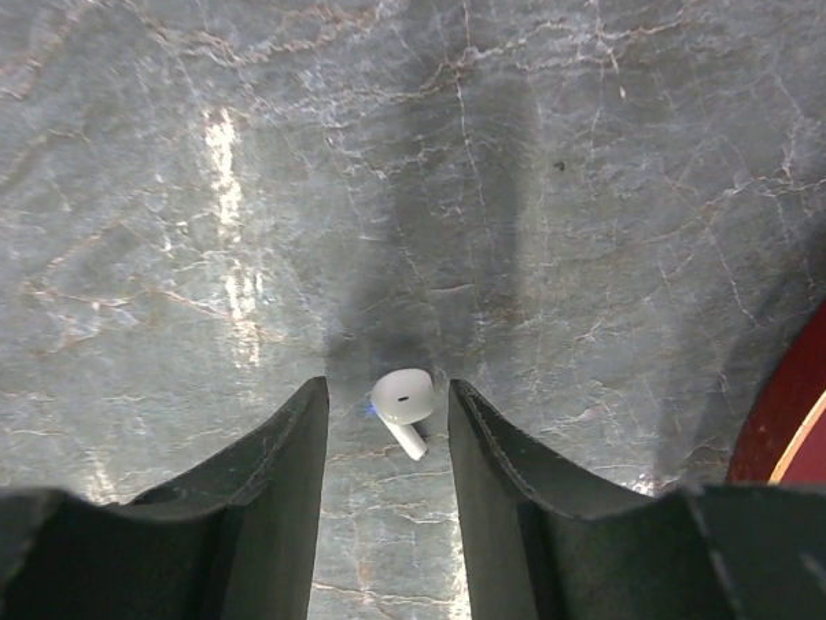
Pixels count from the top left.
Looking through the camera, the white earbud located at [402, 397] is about 6 in away.
